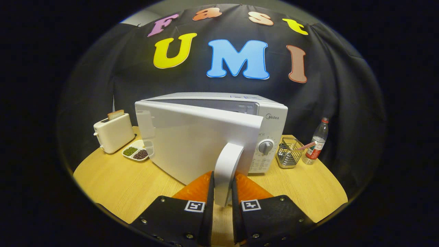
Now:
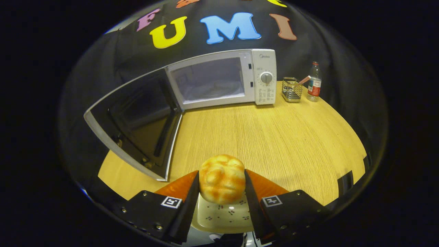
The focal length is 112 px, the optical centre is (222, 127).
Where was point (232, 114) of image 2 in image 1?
hidden
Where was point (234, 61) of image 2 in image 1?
hidden
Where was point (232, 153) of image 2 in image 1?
hidden
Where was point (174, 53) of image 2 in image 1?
[169, 78]
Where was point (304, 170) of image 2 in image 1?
out of view
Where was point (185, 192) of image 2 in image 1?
on the gripper
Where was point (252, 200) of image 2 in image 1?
on the gripper
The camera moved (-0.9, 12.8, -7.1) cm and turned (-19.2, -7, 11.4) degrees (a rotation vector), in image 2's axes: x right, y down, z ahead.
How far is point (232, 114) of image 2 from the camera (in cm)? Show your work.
In image 1: hidden, so can't triangulate
Depth ≈ 40.1 cm
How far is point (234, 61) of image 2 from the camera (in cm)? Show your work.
In image 1: hidden, so can't triangulate
Depth ≈ 30.7 cm
